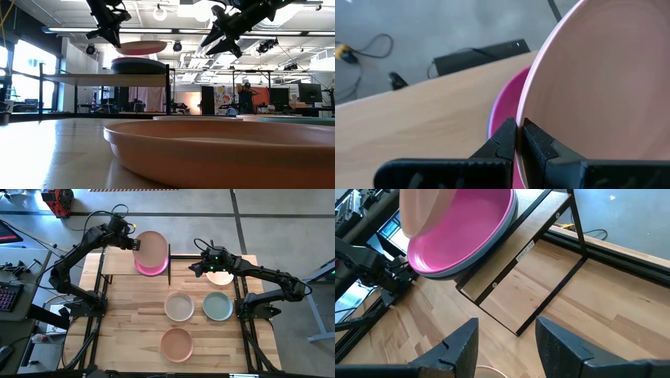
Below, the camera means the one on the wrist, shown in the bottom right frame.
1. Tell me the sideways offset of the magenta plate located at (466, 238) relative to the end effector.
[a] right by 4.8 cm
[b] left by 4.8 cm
b
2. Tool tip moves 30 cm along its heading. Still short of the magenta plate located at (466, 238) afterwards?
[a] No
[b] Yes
a
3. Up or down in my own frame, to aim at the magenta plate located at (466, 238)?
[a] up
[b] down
a
